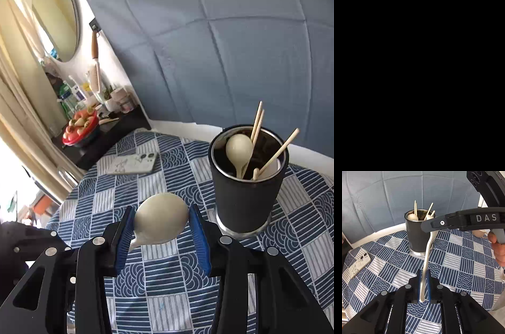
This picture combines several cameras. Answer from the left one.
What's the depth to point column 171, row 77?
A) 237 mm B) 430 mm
B
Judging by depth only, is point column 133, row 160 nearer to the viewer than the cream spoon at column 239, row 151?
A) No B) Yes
A
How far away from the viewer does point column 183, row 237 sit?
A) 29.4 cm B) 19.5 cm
A
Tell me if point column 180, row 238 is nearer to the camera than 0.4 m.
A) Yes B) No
A
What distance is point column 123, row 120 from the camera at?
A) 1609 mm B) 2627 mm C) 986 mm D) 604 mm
D
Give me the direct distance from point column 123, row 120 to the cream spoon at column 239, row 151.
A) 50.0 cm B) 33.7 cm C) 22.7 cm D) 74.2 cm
A
